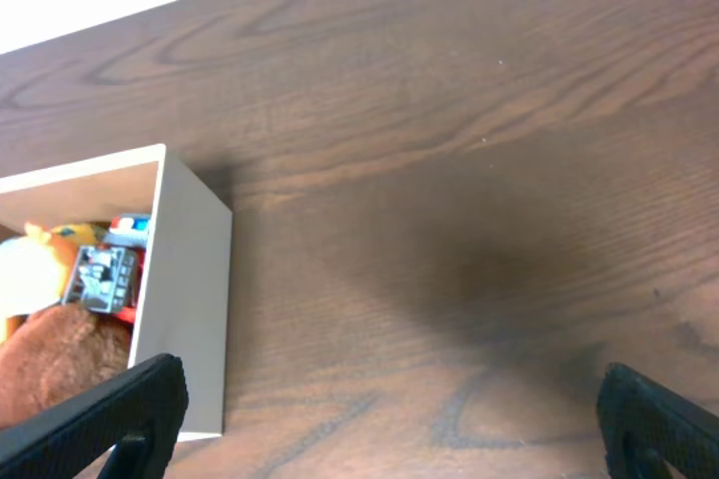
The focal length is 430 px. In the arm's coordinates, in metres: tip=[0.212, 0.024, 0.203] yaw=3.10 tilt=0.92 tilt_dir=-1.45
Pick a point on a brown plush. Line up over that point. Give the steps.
Brown plush: at (64, 353)
Spot straight below the gripper: (449, 437)
Offset right in the picture ≈ -0.223 m
Offset up in the picture ≈ 0.041 m
Picture right, in the arm's axes = (cos(yaw), sin(yaw)) = (cos(3.10), sin(3.10)) = (-0.999, 0.042)
Picture up, in the arm's axes = (-sin(yaw), cos(yaw)) = (-0.042, -0.999)
Move = offset right × picture right + offset up × picture up = -0.223 × (-0.999, 0.042) + 0.041 × (-0.042, -0.999) = (0.221, -0.050) m
Target = tip + move = (0.212, 0.024) + (0.221, -0.050) = (0.433, -0.026) m
Length of the move = √(0.221² + (-0.050)²) = 0.227 m
Already lined up (within 0.02 m)? 0.227 ≥ 0.02, so no
